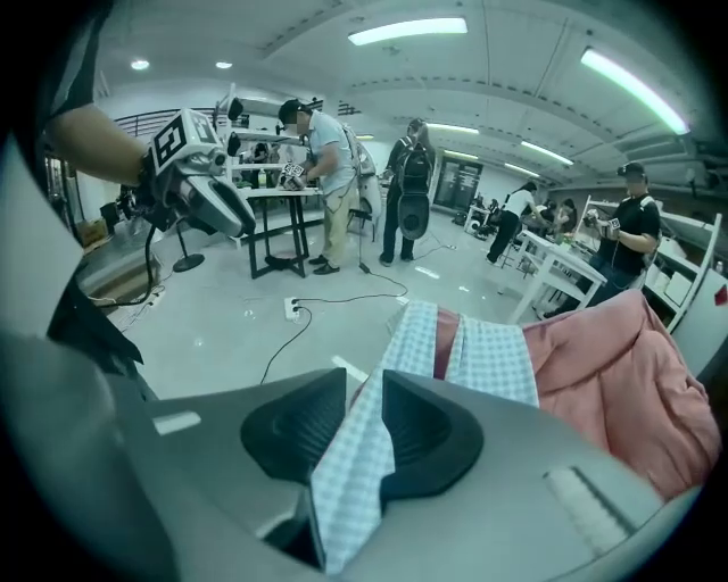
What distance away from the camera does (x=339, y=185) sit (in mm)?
1263

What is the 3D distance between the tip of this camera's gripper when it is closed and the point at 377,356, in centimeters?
95.1

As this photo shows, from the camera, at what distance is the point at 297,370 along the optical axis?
83.4 cm

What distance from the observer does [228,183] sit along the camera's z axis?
196mm

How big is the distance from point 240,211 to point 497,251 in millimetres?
3427

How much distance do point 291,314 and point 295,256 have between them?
0.857 meters

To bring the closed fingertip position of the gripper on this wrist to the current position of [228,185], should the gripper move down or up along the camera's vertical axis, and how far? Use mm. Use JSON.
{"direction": "up", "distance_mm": 204}

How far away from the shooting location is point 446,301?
60.08 inches

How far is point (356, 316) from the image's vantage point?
124.0 centimetres

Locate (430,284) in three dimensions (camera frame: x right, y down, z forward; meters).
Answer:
(0.671, -0.006, 1.747)

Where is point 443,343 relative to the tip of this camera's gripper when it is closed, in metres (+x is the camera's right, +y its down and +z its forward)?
(0.197, 0.094, 0.288)

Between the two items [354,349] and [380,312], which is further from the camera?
[380,312]

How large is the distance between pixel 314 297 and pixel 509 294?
2261 millimetres

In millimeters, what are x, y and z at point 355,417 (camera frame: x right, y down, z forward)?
(-19, 223, 245)

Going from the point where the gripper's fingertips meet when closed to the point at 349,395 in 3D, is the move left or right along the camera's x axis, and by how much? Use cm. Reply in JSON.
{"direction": "left", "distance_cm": 8.0}

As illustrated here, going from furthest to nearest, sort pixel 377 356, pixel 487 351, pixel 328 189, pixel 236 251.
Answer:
pixel 236 251 → pixel 328 189 → pixel 377 356 → pixel 487 351

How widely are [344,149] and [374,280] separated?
1195 mm

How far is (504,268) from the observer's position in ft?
8.258

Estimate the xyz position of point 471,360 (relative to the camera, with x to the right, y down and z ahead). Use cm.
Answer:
(23.6, 17.1, 33.3)

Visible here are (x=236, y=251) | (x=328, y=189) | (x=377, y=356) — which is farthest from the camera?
(x=236, y=251)

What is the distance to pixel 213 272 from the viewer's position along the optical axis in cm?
143.8

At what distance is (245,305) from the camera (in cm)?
115.7

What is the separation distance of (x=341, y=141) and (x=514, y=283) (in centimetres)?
283.1

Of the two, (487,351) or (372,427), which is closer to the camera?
(372,427)

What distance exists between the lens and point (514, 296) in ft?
5.878

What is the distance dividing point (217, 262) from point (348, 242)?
171.7 centimetres

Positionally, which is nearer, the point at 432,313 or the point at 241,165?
the point at 432,313
